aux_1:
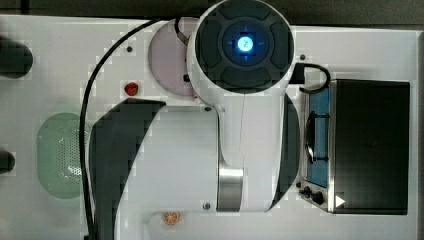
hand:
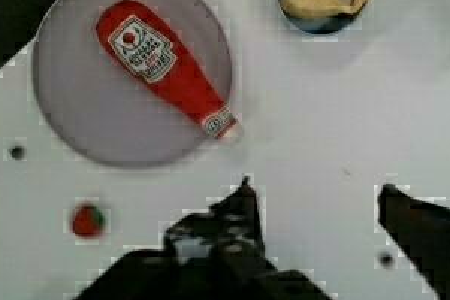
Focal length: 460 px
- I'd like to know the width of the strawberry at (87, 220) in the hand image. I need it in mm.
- About 42 mm.
